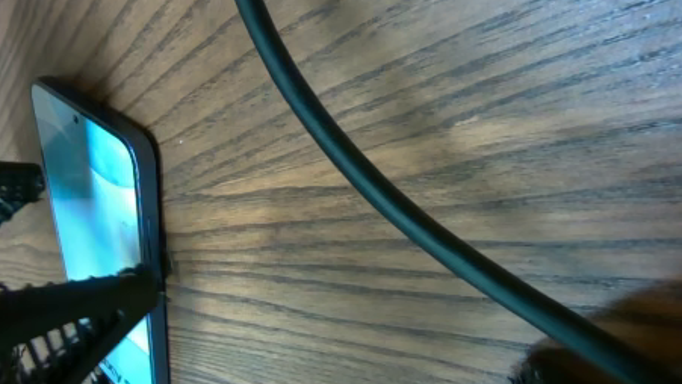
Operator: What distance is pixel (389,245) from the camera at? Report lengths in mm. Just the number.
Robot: 111
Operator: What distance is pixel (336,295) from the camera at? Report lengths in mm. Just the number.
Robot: 127
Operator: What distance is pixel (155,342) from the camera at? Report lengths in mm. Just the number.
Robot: 194
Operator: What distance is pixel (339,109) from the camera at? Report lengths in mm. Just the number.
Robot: 106
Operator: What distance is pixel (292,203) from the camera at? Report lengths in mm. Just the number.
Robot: 125
